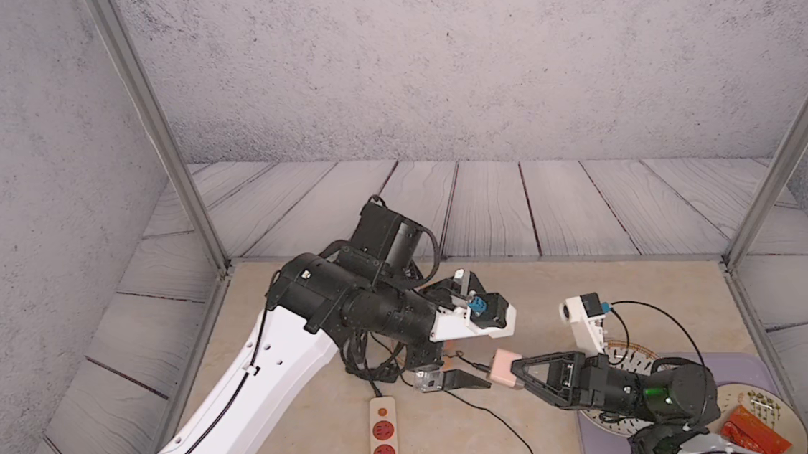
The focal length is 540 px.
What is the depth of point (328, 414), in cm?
99.8
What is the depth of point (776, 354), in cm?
112.0
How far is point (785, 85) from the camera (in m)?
0.962
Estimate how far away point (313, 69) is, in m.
0.940
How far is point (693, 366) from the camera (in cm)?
60.2
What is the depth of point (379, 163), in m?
1.082
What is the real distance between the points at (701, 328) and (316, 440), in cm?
79.3
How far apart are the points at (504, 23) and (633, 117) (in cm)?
30.2
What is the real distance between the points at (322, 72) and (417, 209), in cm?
33.6
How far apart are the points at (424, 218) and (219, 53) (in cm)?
49.2
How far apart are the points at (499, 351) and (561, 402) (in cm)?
9.4
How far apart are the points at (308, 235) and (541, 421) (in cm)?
65.4
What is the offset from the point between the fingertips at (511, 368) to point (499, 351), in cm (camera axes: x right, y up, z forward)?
-1.4, 2.0, 0.3
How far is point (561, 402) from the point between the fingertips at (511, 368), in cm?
7.1
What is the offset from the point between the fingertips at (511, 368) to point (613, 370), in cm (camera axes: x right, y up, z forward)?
12.7, -0.4, 1.0
